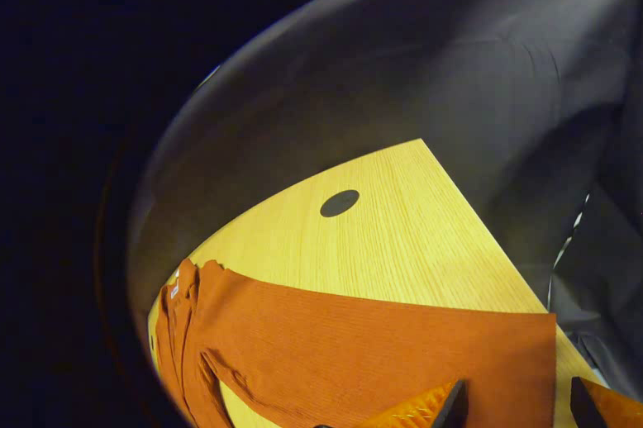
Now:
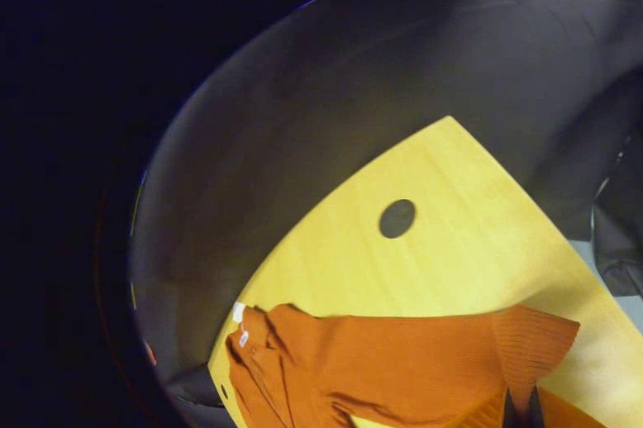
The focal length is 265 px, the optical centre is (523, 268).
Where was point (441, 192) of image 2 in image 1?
[387, 190]
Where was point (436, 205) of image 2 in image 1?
[377, 197]
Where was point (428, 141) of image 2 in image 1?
[394, 154]
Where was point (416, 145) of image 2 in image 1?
[385, 155]
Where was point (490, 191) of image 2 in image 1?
[431, 187]
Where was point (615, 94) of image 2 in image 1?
[579, 142]
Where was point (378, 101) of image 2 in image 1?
[369, 102]
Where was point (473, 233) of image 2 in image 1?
[399, 217]
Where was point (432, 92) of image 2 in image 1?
[413, 106]
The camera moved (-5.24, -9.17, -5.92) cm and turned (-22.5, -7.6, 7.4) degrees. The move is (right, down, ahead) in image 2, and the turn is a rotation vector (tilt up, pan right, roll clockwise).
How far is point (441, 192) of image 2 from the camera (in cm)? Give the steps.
In image 1: (387, 190)
Lens distortion: too large to triangulate
Depth ≈ 29.9 cm
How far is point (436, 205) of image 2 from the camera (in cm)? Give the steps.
In image 1: (377, 197)
Lens distortion: too large to triangulate
Depth ≈ 29.5 cm
